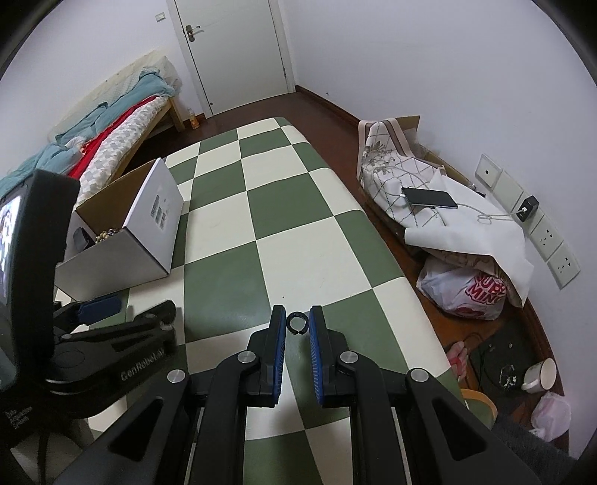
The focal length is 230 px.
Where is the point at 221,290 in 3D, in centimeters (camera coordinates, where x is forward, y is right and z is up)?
(17.8, -6.1, -3.0)

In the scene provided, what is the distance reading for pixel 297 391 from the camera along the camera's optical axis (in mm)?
125

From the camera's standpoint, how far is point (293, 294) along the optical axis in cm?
16.7

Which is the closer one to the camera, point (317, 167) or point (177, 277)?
point (177, 277)

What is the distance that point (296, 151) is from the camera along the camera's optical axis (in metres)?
0.286

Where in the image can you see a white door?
(231, 52)

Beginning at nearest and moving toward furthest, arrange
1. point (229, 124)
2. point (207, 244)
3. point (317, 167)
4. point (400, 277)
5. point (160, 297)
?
point (400, 277), point (160, 297), point (207, 244), point (317, 167), point (229, 124)

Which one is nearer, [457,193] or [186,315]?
[186,315]

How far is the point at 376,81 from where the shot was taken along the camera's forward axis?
780mm

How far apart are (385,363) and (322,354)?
76mm

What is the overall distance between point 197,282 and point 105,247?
94 mm

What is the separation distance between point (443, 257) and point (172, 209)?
54.5 cm

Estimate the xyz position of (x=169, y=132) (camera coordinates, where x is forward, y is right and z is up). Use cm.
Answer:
(180.7, -127.2, 120.6)

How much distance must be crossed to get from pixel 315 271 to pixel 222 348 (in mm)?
90

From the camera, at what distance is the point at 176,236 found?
22.7 cm

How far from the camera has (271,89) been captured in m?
1.805

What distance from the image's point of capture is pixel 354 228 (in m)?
0.195

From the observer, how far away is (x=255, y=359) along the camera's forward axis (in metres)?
0.074
